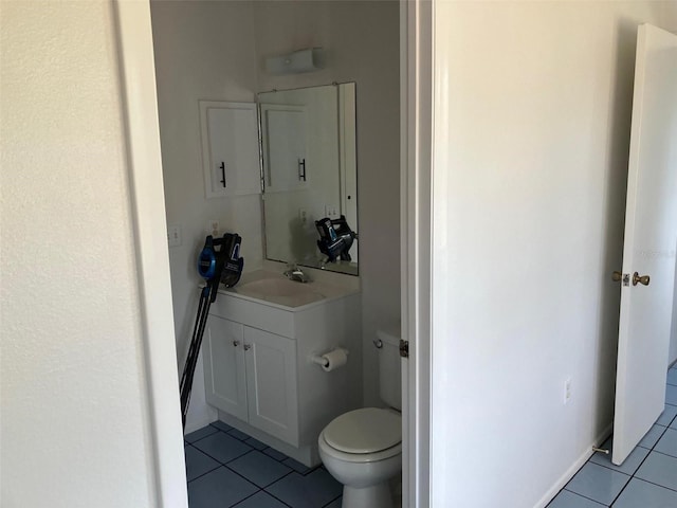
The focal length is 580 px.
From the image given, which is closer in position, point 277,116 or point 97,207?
point 97,207

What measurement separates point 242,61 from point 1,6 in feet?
8.01

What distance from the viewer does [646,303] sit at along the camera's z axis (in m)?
2.71

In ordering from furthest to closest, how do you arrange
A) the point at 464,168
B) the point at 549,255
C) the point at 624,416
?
the point at 624,416
the point at 549,255
the point at 464,168

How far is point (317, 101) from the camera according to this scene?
2951 millimetres

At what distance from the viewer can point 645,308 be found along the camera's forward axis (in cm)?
270

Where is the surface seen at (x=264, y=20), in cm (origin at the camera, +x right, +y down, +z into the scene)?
(-40, -125, 310)

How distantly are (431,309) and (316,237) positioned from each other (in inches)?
61.3

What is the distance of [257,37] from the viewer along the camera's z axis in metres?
3.16

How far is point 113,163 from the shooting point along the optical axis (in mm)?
965

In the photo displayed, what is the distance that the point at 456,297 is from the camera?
5.66ft

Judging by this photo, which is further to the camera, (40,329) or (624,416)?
(624,416)

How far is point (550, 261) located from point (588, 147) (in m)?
0.54

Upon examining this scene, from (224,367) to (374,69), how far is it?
1.71 m

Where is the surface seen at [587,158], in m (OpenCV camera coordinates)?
(1.02, -0.39, 2.37)

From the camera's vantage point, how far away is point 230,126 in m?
3.12

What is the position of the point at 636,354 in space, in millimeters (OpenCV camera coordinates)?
(1379, 463, 2674)

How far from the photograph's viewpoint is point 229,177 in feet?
10.3

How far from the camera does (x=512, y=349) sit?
2.05 m

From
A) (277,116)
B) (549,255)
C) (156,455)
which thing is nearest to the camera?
(156,455)

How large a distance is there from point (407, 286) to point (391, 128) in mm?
1199

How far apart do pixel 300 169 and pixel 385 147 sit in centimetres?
60
